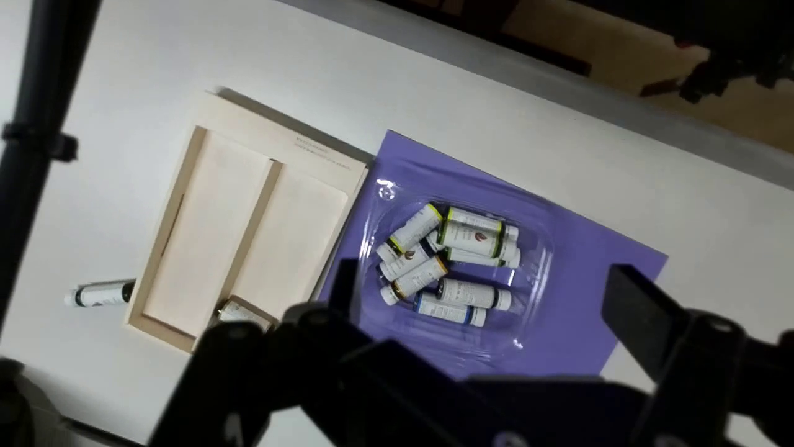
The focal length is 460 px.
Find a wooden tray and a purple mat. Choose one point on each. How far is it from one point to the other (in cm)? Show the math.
Wooden tray: at (263, 135), depth ≈ 46.4 cm
Purple mat: at (595, 264), depth ≈ 50.2 cm
Gap in the image plane ≈ 37.8 cm
Depth gap = 50.2 - 46.4 = 3.8 cm
Straight-line distance = sqrt(gap in the image plane^2 + depth gap^2) = sqrt(37.8^2 + 3.8^2) = 38.0 cm
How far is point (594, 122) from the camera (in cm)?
47.0
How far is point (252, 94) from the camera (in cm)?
48.3
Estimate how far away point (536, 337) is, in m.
0.523
